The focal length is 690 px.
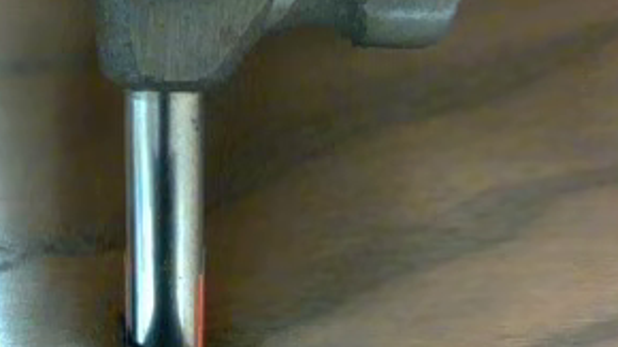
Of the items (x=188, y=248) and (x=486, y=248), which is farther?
(x=486, y=248)

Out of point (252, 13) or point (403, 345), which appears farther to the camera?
point (403, 345)

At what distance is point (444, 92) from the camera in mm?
99

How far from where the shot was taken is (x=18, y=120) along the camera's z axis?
8.6cm

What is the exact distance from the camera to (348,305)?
104 mm

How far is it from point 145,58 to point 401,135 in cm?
4.0

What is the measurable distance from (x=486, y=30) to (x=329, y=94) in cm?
2.2

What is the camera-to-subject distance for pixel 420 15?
7.7 cm

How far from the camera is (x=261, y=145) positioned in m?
0.095

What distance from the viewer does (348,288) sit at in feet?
0.339

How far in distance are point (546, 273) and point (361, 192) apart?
1.21 inches

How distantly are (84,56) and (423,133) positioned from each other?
0.047 meters

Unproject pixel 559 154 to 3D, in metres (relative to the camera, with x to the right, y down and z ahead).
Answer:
(0.034, -0.003, 0.105)

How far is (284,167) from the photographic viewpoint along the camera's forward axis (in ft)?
0.316

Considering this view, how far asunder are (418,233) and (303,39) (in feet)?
0.106

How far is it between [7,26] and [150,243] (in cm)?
3.4

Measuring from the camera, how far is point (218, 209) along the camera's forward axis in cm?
9.6

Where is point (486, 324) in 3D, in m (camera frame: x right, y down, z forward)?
(0.025, 0.022, 0.110)

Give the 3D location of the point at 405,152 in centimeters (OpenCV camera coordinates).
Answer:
(1.3, -0.3, 10.0)

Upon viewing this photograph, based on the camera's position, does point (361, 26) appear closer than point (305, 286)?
Yes

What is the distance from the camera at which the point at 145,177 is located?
3.09 inches
